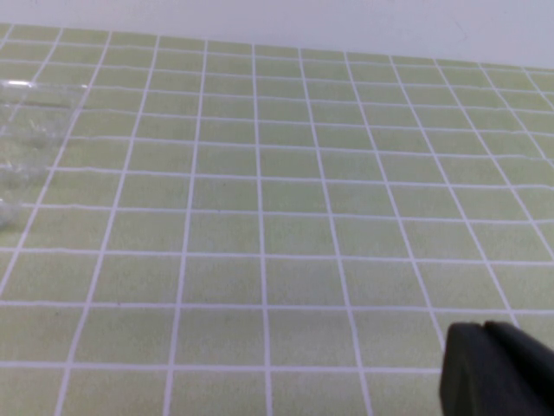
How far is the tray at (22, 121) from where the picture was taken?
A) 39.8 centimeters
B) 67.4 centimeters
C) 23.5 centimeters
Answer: A
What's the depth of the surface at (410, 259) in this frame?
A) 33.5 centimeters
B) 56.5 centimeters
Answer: A
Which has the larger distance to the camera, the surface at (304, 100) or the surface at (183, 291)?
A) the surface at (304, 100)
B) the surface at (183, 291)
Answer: A
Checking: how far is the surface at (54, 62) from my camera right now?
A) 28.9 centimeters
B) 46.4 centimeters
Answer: B
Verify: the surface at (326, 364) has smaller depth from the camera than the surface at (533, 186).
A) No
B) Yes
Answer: B
